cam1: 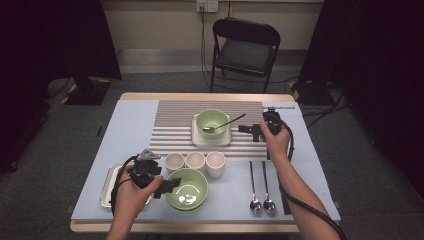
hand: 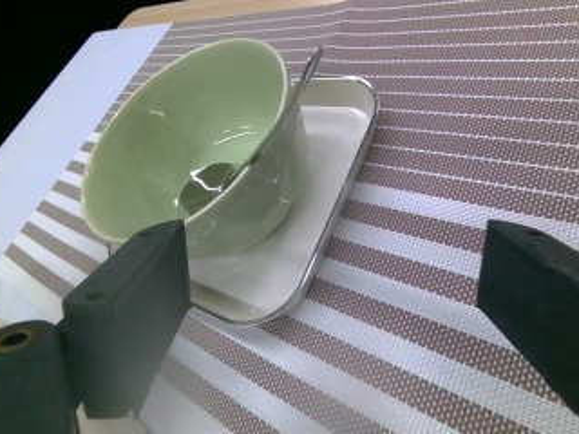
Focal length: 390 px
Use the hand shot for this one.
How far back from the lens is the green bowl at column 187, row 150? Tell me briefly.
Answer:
24.6 centimetres.
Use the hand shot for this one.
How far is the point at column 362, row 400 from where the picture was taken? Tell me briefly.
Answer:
The depth is 15.7 centimetres.
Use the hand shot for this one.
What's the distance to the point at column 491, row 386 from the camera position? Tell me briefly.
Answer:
Looks like 13.9 centimetres.
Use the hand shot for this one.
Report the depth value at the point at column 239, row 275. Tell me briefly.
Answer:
Looks like 21.2 centimetres.
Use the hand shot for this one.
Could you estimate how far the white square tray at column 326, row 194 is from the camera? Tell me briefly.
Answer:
Approximately 21.2 centimetres.
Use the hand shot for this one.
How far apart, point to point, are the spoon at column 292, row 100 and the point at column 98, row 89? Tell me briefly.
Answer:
It comes to 34.5 centimetres.
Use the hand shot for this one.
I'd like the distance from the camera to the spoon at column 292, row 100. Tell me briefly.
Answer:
That's 17.0 centimetres.
